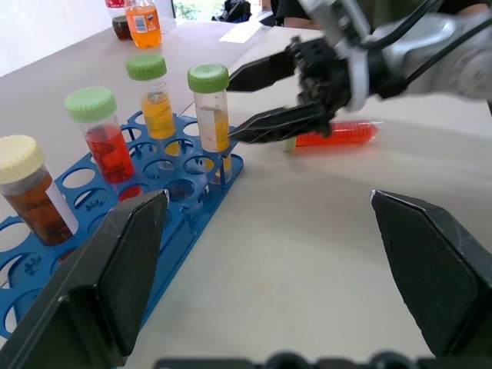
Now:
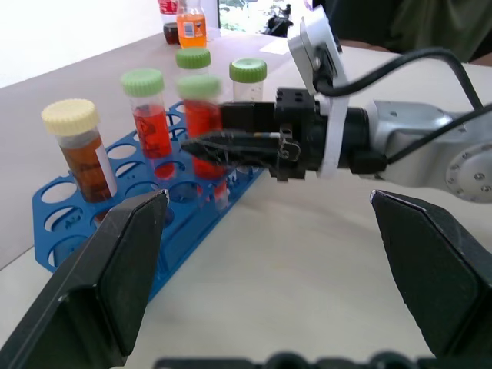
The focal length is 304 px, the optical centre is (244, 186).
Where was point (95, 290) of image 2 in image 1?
on the gripper
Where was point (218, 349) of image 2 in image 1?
out of view
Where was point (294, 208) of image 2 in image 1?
[272, 217]
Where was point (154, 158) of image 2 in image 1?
[116, 183]
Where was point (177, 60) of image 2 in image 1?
[128, 70]
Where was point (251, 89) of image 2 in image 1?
[214, 96]
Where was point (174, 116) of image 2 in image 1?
[134, 129]
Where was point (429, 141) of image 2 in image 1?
moved
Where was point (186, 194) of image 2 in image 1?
hidden
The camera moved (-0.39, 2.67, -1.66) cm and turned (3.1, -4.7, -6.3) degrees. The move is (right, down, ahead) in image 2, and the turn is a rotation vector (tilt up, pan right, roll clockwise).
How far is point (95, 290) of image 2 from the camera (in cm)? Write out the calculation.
Same point in image 1: it moves with the camera, so can't triangulate
Estimated depth ≈ 5.8 cm
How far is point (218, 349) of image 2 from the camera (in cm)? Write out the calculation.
Same point in image 1: out of view, so can't triangulate
Estimated depth ≈ 20.0 cm
